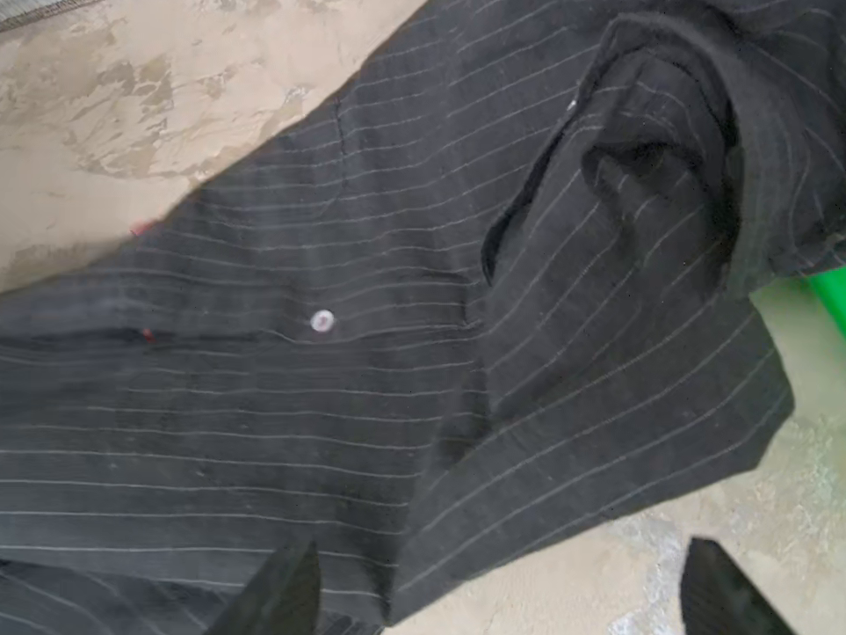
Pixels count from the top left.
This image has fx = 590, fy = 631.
Is the claw currently positioned left of the striped cloth at [430, 345]? -> nope
would the gripper's fingertips end up short of the striped cloth at [430, 345] after going 10 cm forward? -> yep
